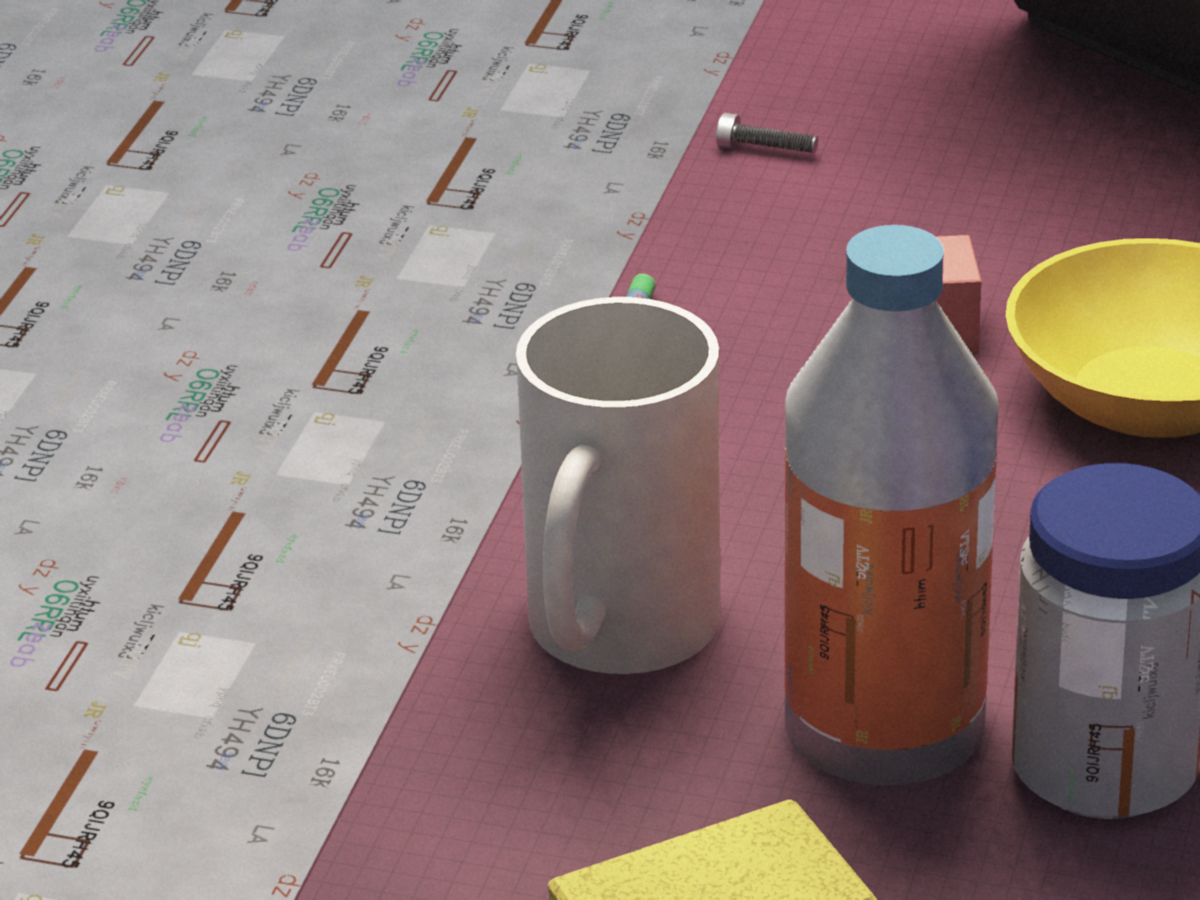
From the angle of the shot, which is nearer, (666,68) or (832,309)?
(832,309)

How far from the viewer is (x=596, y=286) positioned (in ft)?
9.108

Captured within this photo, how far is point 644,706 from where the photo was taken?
4.145 feet

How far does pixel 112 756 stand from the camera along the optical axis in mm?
2328

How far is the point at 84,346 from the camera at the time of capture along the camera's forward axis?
272.5 centimetres

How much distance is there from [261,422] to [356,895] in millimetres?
1468

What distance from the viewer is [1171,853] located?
46.98 inches

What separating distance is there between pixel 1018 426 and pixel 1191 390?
69 millimetres

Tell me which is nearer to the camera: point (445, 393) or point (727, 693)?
point (727, 693)

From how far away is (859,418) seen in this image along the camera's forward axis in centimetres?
115.4

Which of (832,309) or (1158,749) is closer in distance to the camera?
(1158,749)

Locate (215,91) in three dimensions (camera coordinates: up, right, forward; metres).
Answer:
(0.293, -0.315, 3.042)

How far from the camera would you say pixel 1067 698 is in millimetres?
1179

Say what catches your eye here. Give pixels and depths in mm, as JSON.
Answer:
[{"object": "jar", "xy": [1109, 642], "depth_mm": 1161}, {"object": "mug", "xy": [621, 483], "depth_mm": 1234}]

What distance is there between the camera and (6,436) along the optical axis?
2630 millimetres

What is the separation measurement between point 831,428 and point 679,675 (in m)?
0.152

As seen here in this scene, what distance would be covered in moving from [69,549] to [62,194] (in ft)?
1.579

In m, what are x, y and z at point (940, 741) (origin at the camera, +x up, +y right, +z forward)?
(-0.096, 0.112, 1.220)
